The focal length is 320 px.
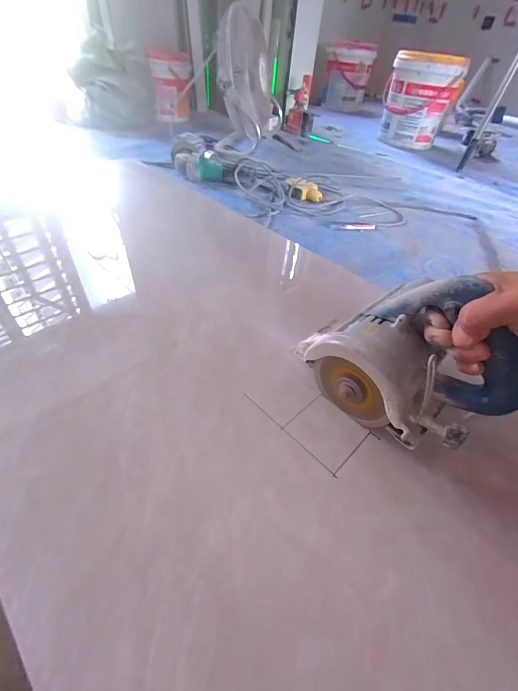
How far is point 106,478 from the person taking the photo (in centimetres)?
30.0

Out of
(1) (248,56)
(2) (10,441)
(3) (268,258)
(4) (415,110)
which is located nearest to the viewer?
(2) (10,441)

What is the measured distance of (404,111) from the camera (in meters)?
1.436

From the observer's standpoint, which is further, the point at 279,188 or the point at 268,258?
the point at 279,188

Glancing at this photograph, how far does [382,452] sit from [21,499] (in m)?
0.345

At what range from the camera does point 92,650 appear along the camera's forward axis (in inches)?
8.59

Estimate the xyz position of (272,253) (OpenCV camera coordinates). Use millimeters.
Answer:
(27, -179, 624)

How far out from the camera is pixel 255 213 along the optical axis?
2.891 feet

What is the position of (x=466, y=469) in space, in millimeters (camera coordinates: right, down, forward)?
(216, 130, 335)

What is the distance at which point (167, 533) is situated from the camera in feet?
0.881

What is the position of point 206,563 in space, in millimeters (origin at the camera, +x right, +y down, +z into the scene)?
(-43, 176, 259)

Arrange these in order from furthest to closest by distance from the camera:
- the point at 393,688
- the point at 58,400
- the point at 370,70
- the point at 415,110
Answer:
the point at 370,70
the point at 415,110
the point at 58,400
the point at 393,688

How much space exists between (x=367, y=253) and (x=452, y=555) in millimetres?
646

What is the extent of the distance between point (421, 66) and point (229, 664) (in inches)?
72.85

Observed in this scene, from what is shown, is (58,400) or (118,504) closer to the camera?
(118,504)

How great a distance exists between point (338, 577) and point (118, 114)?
1605mm

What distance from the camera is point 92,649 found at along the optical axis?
0.717 feet

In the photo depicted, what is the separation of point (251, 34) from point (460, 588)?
1.471 meters

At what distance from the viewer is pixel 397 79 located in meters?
1.371

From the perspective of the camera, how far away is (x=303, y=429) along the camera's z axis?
1.174 ft

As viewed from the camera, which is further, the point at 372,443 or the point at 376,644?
the point at 372,443

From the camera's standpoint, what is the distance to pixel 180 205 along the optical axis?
72.2 cm

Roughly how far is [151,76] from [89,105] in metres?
0.277
